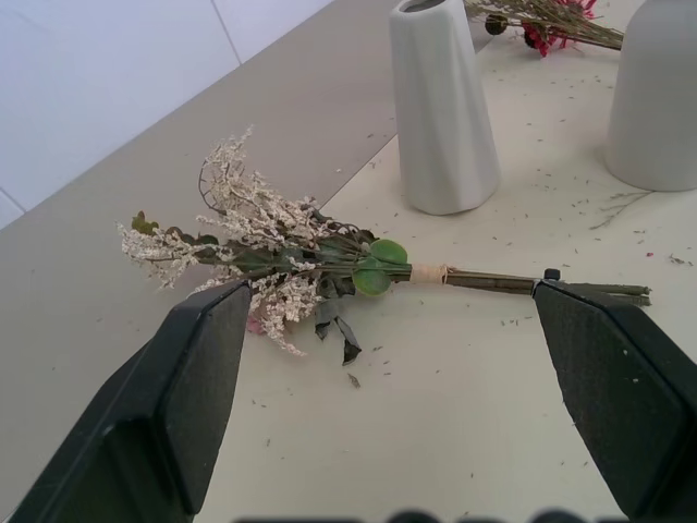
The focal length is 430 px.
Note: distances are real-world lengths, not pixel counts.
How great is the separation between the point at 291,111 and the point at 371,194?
224mm

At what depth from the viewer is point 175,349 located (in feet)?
0.23

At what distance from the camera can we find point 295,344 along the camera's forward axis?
0.986 feet

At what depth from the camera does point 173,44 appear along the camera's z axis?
0.63 meters

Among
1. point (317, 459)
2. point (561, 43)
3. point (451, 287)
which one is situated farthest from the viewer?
point (561, 43)

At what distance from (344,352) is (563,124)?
0.28 meters

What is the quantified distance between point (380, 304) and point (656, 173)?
0.679ft

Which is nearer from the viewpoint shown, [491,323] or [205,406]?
[205,406]

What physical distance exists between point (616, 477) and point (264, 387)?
23.9 cm

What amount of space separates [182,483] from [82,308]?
0.40m

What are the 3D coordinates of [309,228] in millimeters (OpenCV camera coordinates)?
(-27, -23, 283)

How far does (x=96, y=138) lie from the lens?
58.6 cm

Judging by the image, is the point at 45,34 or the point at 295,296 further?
the point at 45,34

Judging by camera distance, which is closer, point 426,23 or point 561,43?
point 426,23

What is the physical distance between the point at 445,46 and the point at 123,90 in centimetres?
51.7

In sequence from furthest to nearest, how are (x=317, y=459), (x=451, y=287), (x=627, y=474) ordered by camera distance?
(x=451, y=287)
(x=317, y=459)
(x=627, y=474)

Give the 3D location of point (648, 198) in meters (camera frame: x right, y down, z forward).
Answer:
(0.208, -0.046, 0.297)

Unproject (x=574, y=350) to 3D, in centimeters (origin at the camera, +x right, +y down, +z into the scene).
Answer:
(4.5, 1.7, 8.6)

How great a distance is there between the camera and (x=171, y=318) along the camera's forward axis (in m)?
0.08

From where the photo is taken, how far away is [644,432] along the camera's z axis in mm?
65

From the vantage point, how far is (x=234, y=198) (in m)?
0.30

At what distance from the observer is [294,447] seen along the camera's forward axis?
24.9cm

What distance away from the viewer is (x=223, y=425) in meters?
0.08
